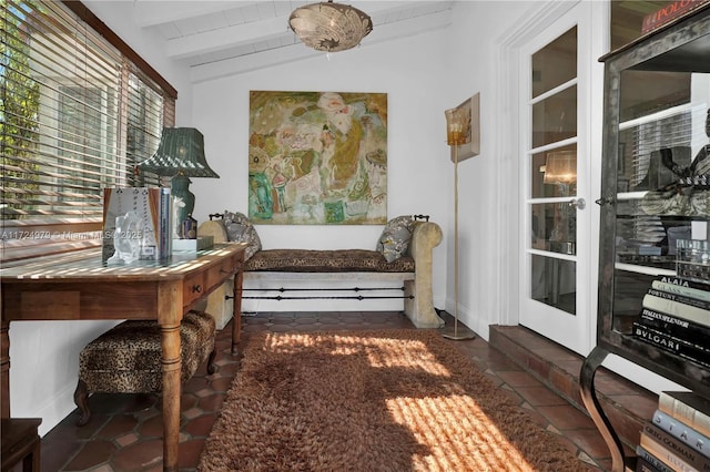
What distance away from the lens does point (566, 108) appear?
258 cm

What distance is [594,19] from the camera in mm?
2232

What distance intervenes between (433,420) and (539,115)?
217 centimetres

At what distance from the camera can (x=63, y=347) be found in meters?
1.96

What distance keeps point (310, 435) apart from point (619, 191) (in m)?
1.47

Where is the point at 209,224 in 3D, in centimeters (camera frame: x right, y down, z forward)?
(-127, -10, 365)

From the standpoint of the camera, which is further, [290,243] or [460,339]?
[290,243]

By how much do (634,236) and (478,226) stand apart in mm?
2180

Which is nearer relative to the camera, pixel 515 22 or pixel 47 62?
pixel 47 62

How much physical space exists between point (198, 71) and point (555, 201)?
351cm

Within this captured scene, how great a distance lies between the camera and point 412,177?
4.46 meters

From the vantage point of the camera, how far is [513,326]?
122 inches

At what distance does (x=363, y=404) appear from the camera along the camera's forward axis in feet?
6.64

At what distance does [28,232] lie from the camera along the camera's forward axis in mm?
1765

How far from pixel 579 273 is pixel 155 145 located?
3224 mm

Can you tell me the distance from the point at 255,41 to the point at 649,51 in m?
3.31

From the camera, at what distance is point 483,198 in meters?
3.40

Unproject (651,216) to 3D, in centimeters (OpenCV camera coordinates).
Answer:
(91, -6, 128)

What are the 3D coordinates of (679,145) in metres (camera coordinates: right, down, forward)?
(0.98, -0.27, 1.26)

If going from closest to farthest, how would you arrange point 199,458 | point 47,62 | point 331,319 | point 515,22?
point 199,458, point 47,62, point 515,22, point 331,319

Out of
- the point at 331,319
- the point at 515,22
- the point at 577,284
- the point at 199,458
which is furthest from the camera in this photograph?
the point at 331,319

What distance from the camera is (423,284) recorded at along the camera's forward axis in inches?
145
